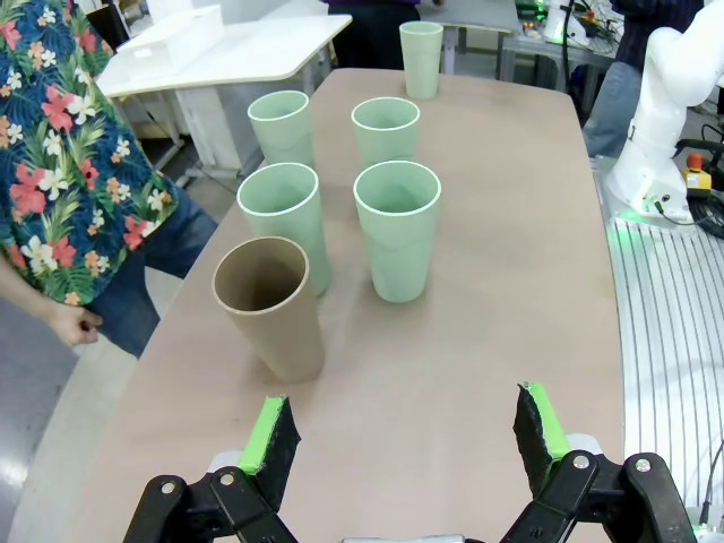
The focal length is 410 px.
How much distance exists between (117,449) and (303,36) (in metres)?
1.330

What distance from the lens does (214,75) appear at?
1086 millimetres

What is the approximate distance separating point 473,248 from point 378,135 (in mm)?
206

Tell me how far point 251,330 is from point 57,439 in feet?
5.366

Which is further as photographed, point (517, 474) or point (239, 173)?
point (239, 173)

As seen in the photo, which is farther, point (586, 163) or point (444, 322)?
point (586, 163)

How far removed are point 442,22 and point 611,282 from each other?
1.591 metres

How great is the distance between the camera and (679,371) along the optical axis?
54.4cm

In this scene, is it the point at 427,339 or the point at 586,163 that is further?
the point at 586,163

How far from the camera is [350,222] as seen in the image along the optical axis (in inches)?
24.12

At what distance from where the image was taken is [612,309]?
1.570 feet

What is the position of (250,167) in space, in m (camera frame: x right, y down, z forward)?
(-0.667, -0.655, 2.311)

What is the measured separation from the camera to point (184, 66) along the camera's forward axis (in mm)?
1170

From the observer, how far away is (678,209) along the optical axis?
746 mm

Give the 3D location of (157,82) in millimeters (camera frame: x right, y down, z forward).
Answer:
(-681, -652, 1134)

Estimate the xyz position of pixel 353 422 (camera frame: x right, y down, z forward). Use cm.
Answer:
(-1.0, 15.4, 42.1)

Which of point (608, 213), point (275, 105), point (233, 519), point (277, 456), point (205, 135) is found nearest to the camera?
point (233, 519)

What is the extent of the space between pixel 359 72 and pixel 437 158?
434 mm

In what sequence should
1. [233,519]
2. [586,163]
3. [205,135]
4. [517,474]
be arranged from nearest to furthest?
1. [233,519]
2. [517,474]
3. [586,163]
4. [205,135]

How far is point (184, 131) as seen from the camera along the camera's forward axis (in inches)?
97.18

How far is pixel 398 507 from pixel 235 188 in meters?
2.106

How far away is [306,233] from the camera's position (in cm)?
43.2

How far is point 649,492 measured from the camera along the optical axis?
66 millimetres
